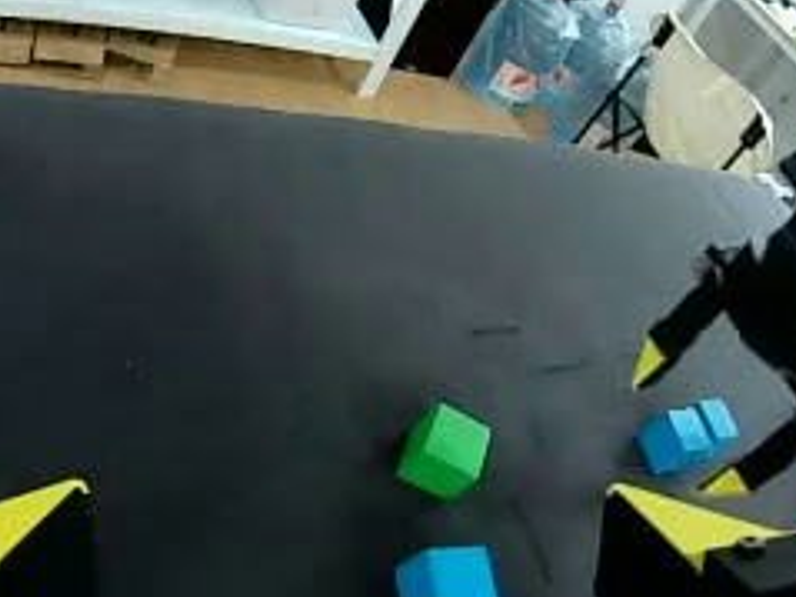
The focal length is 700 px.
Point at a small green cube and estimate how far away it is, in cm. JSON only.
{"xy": [441, 458], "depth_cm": 30.1}
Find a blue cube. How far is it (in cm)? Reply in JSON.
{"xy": [451, 588], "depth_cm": 25.7}
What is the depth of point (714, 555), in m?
0.072
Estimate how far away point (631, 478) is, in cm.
37.7
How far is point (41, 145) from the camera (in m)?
0.361
